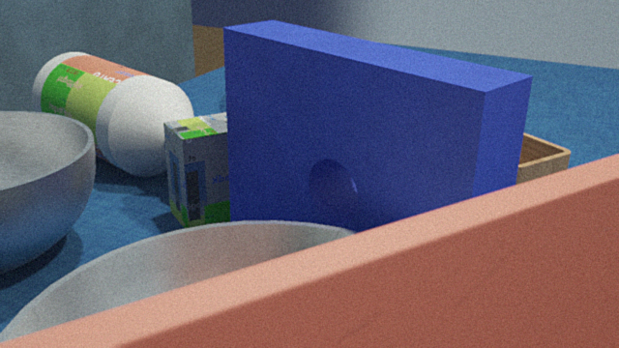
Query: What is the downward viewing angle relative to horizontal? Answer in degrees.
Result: 24
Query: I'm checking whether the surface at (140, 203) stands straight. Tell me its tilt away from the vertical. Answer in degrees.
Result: 90
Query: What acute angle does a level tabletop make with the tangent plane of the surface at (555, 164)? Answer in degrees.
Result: 90
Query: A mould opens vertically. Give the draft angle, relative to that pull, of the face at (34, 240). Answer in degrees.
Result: 26
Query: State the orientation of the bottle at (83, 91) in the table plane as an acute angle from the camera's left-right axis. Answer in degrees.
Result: 44
